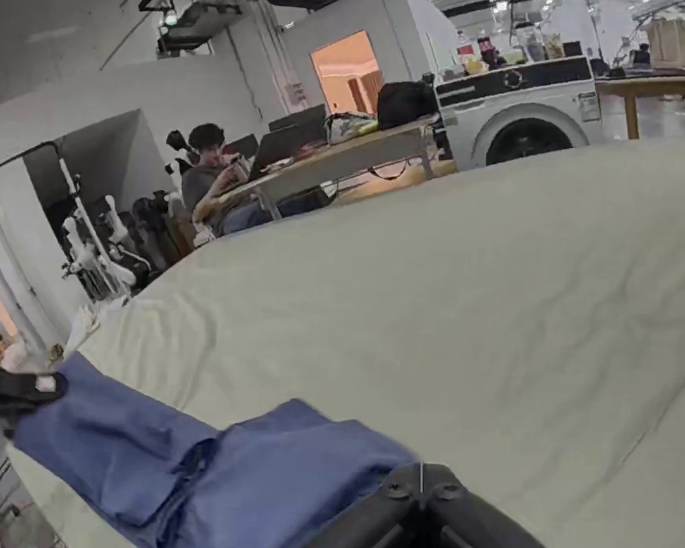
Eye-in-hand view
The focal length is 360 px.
Seen from the camera, the point at column 627, row 369 lies at a depth of eight inches.
The distance separating the point at column 627, row 369 and the point at column 221, row 419 is roughly sixteen inches.
The point at column 212, row 317 lies at a distance from the point at column 611, row 101 of about fifty-seven inches.
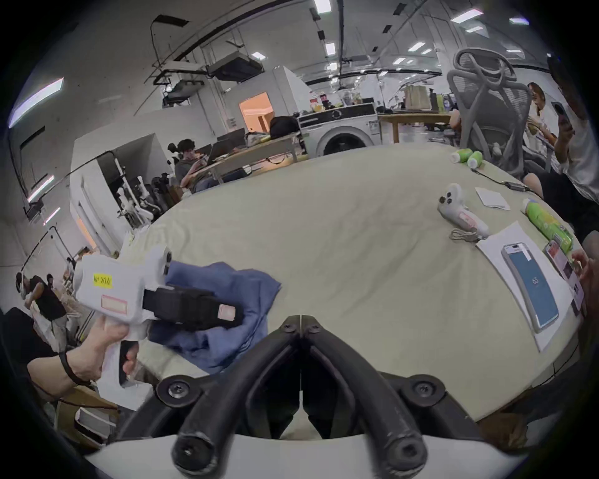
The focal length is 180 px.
Seen from the camera, the point at column 368, row 343 lies at a depth of six inches.
The distance separating the point at column 437, row 241 and the point at column 368, row 343 is roughly eight inches.
The point at column 251, row 315 lies at a distance from the point at column 225, row 258 of about seven inches.
